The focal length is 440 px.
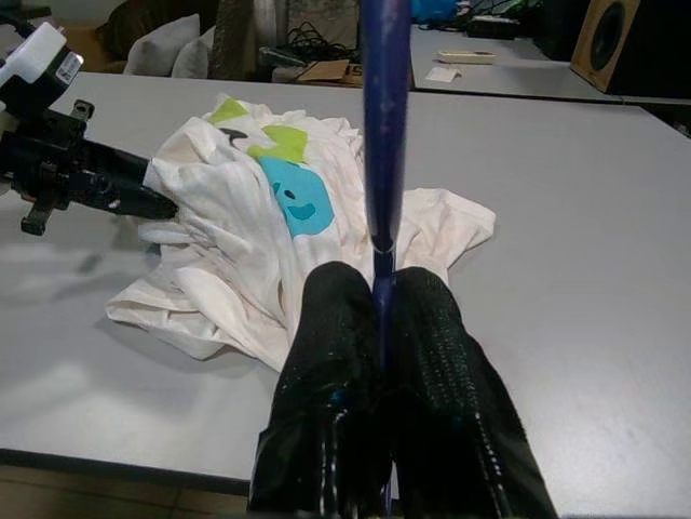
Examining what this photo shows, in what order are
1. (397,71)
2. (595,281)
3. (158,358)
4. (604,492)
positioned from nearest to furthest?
(397,71), (604,492), (158,358), (595,281)

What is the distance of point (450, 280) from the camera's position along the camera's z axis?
344mm

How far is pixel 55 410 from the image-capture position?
24.6 cm

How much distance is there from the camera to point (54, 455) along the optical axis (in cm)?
22.6

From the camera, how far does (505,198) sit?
456 mm

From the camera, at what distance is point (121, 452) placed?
8.93 inches

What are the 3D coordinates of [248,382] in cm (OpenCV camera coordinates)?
(-5.8, 7.5, 26.2)

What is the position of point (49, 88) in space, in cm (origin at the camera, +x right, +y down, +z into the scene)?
(-16.9, -9.7, 24.6)

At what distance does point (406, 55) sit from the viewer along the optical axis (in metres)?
0.068

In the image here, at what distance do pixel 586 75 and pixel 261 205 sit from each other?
2.746 ft

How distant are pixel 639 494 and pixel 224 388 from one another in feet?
0.740

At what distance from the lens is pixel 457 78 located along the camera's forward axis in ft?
2.769

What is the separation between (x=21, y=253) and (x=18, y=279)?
36 millimetres

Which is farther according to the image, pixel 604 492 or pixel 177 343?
pixel 177 343

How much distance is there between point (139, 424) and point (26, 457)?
0.055 meters

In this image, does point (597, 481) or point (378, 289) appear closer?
point (378, 289)

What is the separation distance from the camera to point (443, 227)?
373 millimetres

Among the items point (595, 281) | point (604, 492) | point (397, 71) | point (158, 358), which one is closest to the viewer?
point (397, 71)

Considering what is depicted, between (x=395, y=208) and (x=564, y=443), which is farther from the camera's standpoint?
(x=564, y=443)

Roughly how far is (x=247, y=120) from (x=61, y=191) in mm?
237

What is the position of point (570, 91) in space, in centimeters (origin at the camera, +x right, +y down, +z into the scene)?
(41.4, -30.7, 79.6)

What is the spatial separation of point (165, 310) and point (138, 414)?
0.079 m

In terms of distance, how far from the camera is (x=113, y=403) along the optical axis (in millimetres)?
249
